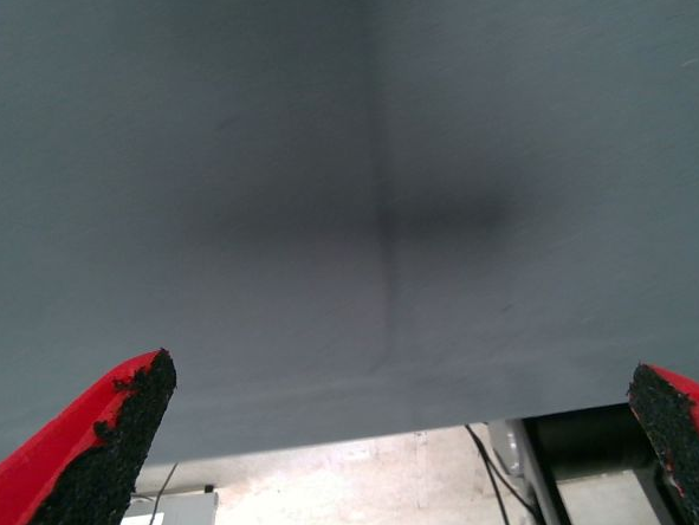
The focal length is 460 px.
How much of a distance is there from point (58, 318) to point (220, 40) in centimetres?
11.9

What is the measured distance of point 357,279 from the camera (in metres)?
0.170

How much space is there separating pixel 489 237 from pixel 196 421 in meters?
0.155

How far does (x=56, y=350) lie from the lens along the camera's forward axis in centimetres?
17.9

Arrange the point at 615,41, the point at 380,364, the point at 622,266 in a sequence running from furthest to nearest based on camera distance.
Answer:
the point at 380,364 → the point at 622,266 → the point at 615,41

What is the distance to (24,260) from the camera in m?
0.155

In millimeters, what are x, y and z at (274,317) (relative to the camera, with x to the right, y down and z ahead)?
(-29, 21, 179)

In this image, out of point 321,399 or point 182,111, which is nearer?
point 182,111

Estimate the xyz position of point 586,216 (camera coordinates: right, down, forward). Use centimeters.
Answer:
(8.4, -1.6, 16.0)

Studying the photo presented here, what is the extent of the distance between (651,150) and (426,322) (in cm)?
9.9

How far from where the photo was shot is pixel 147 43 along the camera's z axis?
117 millimetres

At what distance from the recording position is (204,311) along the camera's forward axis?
0.174 m

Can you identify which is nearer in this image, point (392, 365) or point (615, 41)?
point (615, 41)

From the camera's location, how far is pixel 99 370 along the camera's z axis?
0.620 feet

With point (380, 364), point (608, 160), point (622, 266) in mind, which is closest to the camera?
point (608, 160)

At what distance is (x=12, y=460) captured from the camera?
0.207 feet

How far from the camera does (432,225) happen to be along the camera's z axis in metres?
0.157

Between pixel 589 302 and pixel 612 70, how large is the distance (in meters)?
0.096

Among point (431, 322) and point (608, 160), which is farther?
point (431, 322)

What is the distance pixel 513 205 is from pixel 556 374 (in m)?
0.105

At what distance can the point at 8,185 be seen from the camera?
138 millimetres

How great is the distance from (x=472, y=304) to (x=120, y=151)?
0.135 meters

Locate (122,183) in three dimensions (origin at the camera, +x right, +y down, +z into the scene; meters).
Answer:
(-0.068, -0.024, 0.140)
